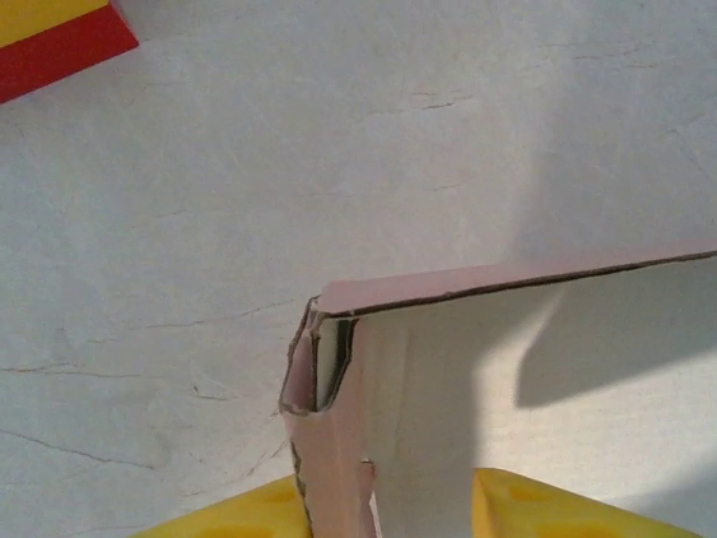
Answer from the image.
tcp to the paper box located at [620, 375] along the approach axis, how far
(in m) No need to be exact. 0.07 metres
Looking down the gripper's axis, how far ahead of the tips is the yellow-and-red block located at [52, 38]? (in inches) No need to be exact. 4 inches
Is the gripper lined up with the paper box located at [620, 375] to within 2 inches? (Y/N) N
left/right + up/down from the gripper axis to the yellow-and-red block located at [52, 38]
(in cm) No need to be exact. Left by 10 centimetres, then up by 8 centimetres
